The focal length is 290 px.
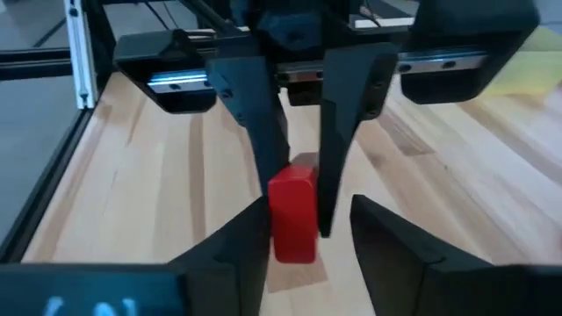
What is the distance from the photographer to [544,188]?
28.8 cm

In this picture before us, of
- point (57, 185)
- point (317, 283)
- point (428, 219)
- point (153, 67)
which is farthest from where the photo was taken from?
point (57, 185)

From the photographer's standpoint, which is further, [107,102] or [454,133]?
[107,102]

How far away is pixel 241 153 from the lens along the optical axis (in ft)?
1.059

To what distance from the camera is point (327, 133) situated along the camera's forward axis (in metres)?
0.119

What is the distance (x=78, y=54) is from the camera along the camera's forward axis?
0.374 metres

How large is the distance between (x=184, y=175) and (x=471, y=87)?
9.99 inches

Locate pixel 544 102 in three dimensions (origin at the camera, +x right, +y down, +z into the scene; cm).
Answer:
(37.7, -8.5, 41.4)

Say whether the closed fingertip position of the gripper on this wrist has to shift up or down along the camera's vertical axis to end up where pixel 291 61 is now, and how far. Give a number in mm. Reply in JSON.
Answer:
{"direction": "up", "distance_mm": 67}

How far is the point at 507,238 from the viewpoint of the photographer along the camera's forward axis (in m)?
0.244

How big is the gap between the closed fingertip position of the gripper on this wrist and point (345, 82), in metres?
0.052

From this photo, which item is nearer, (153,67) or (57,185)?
(153,67)

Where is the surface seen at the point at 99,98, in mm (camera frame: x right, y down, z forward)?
(-263, -88, 405)

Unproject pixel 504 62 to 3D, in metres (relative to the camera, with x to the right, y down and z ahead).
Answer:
(0.099, -0.044, 0.129)

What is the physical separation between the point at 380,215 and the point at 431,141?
0.296m

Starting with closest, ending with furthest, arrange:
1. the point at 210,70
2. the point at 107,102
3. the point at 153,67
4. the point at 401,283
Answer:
1. the point at 401,283
2. the point at 210,70
3. the point at 153,67
4. the point at 107,102

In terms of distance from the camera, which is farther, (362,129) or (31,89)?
(31,89)

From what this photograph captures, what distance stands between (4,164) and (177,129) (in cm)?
17.8

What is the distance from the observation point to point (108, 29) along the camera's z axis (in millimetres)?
422

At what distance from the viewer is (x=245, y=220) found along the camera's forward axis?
8.2 cm

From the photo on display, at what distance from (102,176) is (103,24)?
0.844ft

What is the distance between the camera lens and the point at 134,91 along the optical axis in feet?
1.383

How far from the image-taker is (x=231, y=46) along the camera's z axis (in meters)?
0.133

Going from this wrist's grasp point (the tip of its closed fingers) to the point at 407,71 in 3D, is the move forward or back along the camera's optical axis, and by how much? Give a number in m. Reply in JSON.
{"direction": "forward", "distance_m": 0.030}

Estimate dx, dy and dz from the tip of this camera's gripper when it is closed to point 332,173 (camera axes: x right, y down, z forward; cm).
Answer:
(0.9, -1.3, 0.7)

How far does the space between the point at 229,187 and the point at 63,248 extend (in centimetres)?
14.3

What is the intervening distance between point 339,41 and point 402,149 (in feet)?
0.758
